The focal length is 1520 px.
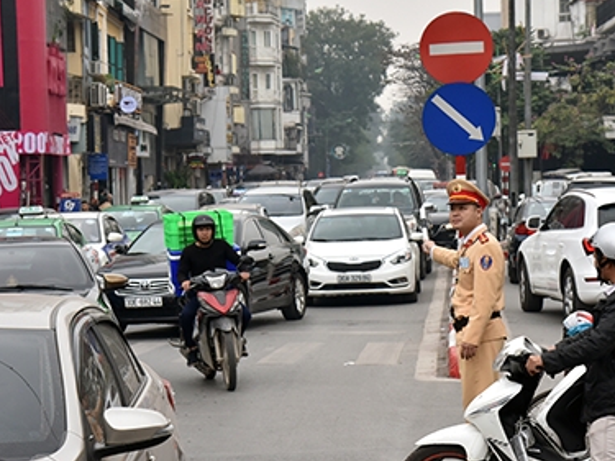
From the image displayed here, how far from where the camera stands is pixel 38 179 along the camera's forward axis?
1806 inches

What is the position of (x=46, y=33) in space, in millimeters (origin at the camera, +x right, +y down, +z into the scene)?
(-7795, -5883, 45678)

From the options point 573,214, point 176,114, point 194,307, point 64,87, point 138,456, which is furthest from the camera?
point 176,114

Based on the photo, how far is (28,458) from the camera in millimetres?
4762

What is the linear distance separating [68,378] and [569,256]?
14.3 metres

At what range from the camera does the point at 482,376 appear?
895 cm

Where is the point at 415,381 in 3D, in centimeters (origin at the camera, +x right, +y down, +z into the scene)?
(101, 141, 1426)

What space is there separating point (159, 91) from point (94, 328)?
61599 mm

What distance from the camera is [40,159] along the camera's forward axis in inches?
1800

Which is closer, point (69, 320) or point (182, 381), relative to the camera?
point (69, 320)

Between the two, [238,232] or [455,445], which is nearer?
[455,445]

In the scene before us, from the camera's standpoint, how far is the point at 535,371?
701 centimetres

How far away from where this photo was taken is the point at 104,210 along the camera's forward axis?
3138cm

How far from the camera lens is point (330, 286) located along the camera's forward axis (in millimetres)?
24068

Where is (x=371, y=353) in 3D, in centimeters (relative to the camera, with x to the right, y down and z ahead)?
(71, 137, 1690)

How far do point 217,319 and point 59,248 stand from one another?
6.62ft

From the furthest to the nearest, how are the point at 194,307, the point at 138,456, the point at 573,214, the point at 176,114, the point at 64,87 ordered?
the point at 176,114 > the point at 64,87 > the point at 573,214 > the point at 194,307 > the point at 138,456

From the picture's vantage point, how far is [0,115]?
43540 mm

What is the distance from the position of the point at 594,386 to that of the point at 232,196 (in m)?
37.2

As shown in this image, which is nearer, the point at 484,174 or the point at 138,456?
the point at 138,456

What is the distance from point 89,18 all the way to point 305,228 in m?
23.3

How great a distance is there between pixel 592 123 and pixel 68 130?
111ft

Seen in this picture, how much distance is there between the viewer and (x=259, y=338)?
19.2 metres
